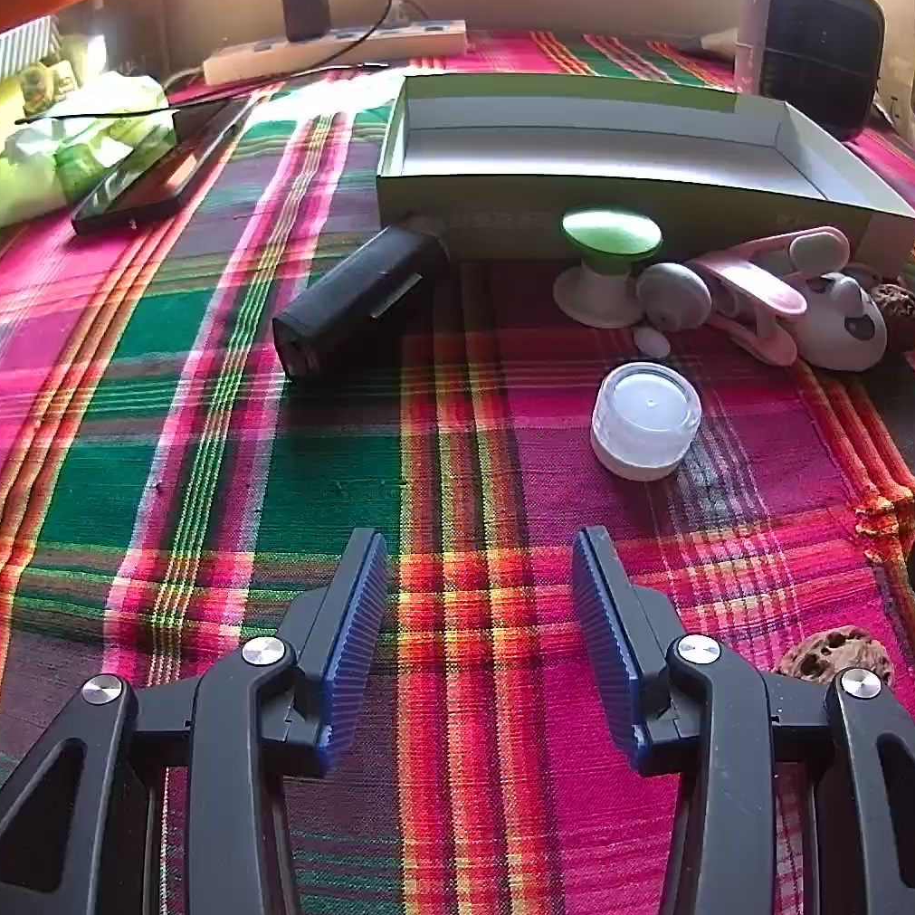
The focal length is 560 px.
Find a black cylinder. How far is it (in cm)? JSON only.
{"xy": [358, 300], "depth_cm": 15.3}
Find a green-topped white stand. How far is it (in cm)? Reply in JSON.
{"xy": [605, 262], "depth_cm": 16.8}
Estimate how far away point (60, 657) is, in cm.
10.1
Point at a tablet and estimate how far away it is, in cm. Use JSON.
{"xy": [163, 168], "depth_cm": 27.2}
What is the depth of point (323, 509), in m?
0.134
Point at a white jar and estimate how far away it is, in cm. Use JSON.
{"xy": [647, 419], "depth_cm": 13.2}
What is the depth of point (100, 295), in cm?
19.9
